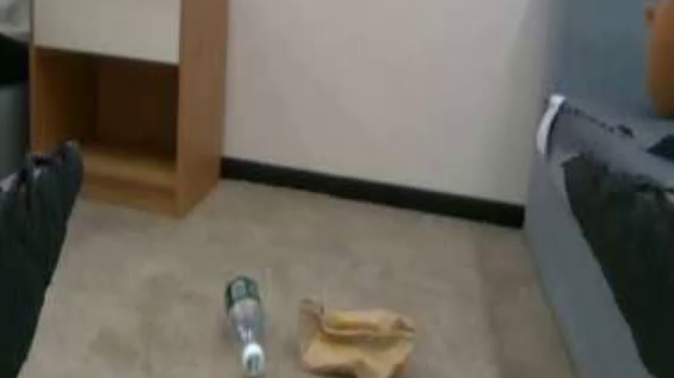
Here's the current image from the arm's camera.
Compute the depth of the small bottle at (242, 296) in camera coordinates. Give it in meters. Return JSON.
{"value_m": 0.927}
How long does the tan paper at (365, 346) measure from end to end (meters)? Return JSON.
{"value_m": 0.166}
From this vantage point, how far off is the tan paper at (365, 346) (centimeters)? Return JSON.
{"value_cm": 87.0}
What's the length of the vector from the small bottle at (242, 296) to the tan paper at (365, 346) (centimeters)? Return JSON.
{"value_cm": 20.1}
